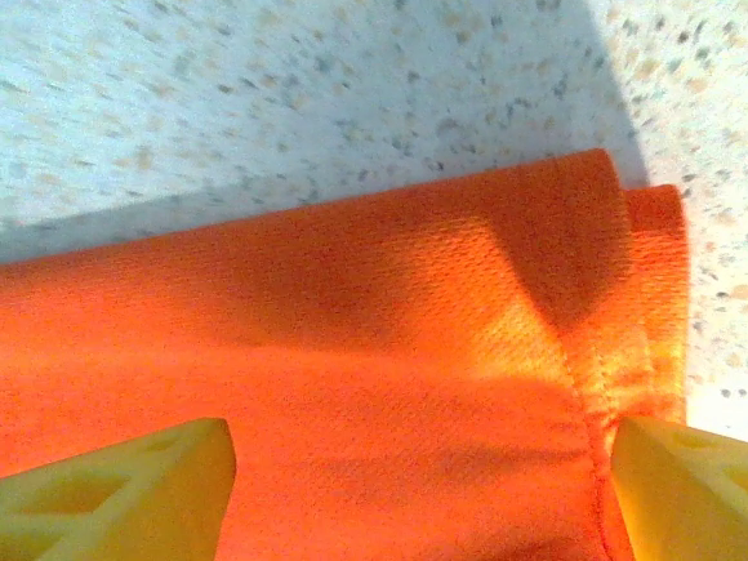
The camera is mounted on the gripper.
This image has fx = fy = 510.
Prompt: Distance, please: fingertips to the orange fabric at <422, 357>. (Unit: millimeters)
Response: Roughly 22 mm.

